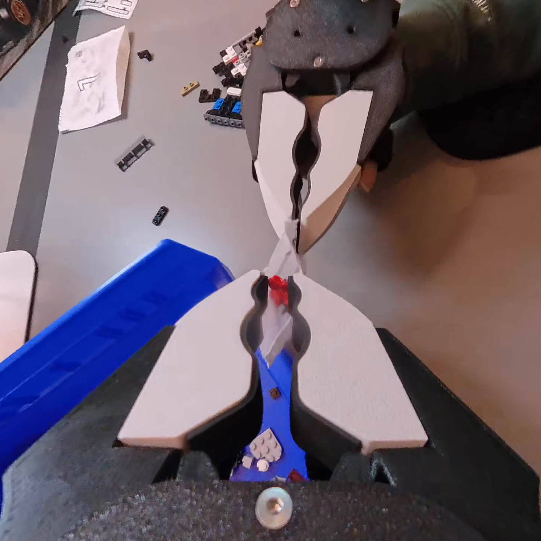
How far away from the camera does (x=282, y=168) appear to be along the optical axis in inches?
7.00

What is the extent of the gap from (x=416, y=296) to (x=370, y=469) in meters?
0.230

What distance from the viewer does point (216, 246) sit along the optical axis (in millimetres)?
320

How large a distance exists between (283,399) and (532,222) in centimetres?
26.0

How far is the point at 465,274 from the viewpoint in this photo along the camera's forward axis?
0.830ft

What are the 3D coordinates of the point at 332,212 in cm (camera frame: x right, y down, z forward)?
(3.5, -3.1, 17.2)

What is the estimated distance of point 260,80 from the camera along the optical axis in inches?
7.56

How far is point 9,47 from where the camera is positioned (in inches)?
18.91

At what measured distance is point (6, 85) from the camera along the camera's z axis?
48.6cm

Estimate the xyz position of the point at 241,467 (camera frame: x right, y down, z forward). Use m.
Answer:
(-0.024, 0.170, 0.245)

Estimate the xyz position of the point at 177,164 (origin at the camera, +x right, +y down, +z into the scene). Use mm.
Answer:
(-105, -117, 365)

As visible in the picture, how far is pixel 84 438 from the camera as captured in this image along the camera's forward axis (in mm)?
60

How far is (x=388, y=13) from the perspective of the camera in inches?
6.85

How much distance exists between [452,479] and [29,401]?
12.51 inches

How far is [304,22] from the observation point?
0.187m

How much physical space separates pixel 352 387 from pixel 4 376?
10.26 inches

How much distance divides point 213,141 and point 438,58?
0.743 ft
